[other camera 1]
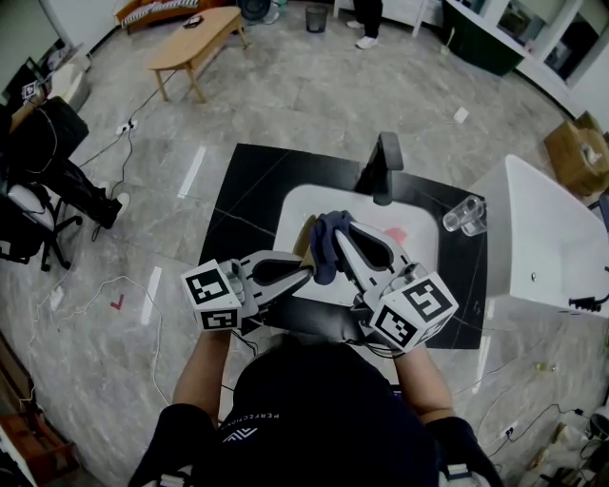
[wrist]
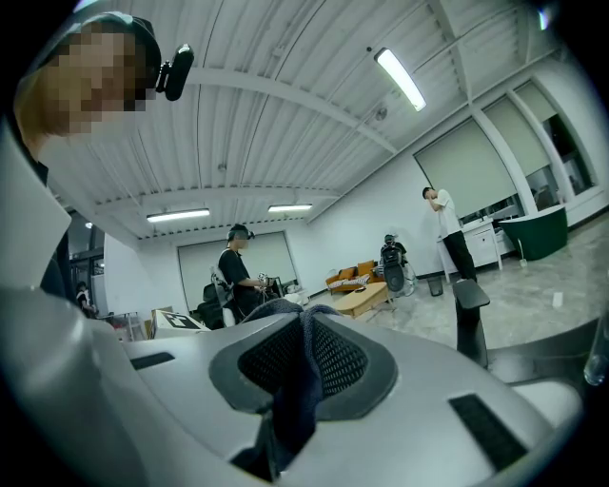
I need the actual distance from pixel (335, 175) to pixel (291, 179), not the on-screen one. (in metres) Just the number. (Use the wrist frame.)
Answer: 1.1
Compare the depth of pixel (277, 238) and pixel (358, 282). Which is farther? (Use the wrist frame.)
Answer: pixel (277, 238)
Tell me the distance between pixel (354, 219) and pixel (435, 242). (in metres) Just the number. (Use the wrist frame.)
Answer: 2.0
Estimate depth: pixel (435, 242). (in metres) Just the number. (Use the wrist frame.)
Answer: 2.3
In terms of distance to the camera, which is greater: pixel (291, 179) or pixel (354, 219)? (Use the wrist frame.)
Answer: pixel (354, 219)
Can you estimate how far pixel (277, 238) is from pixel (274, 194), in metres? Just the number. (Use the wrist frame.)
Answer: 2.1
